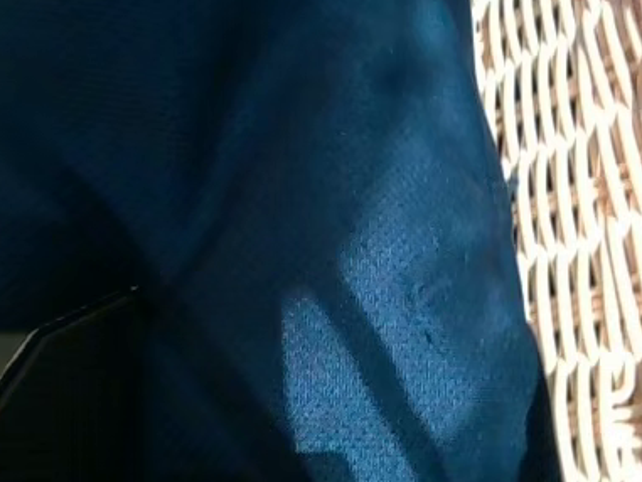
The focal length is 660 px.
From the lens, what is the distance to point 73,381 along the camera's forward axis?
9.1cm

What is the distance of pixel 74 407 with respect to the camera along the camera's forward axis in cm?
9.0

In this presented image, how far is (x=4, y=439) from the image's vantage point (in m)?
0.078

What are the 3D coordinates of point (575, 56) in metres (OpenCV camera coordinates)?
(0.061, -0.044, 0.153)

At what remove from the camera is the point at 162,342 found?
10.9cm

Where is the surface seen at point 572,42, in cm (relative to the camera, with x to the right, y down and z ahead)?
(6.0, -4.8, 15.3)

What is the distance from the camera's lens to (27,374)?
0.083 meters

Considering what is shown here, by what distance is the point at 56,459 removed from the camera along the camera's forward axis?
0.086 metres

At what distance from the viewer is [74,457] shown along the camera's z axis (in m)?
0.089

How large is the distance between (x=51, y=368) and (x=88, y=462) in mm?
15

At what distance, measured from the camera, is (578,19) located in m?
0.153
